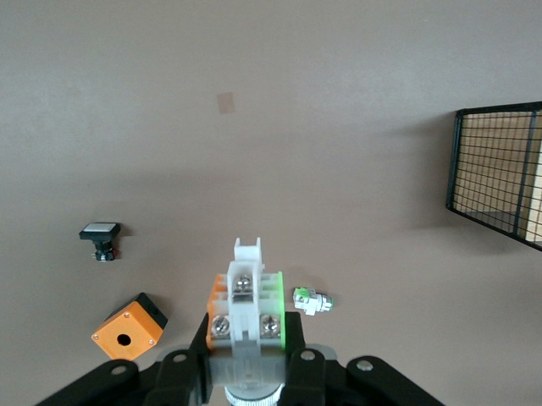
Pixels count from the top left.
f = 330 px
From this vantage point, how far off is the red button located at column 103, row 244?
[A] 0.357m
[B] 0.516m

[B]

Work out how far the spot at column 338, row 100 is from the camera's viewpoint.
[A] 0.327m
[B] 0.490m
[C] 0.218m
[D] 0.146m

[B]

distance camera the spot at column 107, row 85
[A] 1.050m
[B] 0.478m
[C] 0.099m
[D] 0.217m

[B]

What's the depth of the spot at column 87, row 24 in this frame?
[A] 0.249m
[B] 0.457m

[B]

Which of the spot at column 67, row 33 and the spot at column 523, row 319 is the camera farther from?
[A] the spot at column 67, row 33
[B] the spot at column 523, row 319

[B]

